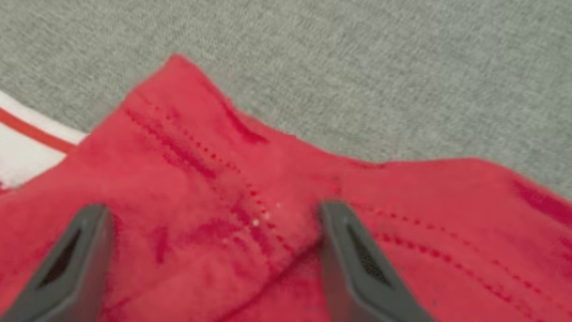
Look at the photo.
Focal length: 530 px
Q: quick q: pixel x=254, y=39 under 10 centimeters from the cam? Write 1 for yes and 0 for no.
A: 0
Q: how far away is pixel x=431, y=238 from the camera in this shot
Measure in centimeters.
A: 11.9 centimeters
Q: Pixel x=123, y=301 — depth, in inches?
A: 3.9 inches
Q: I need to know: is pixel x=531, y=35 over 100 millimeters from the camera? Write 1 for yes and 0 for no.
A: 1
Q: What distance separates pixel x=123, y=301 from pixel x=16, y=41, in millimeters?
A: 85 millimeters
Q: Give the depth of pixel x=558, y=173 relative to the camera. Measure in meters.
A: 0.140 meters
